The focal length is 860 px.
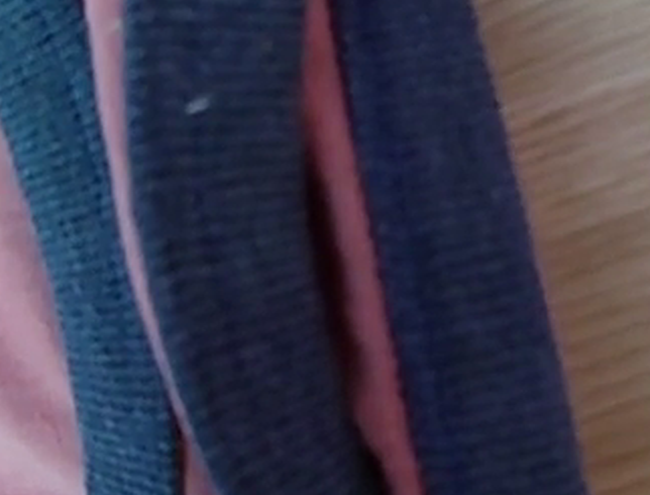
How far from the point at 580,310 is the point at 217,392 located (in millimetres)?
41

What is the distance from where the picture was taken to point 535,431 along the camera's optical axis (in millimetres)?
70

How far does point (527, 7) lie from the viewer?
0.295ft

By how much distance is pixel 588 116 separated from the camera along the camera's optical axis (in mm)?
87

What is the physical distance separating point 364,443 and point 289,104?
2.9 cm

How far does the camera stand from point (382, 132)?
0.237 ft

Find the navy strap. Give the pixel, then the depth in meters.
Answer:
[249,100], 0.070 meters

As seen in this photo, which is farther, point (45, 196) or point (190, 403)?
point (45, 196)

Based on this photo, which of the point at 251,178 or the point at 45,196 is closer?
the point at 251,178

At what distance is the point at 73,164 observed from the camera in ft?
0.291

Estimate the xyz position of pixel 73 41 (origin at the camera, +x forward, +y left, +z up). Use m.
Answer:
(0.085, 0.027, 0.021)

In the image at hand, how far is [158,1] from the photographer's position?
0.227ft

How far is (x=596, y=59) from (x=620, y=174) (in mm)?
13

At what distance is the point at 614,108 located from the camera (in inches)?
3.38

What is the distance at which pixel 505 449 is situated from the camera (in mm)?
69

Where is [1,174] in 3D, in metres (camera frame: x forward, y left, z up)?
(0.103, 0.042, 0.009)

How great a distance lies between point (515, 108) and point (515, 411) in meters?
0.036
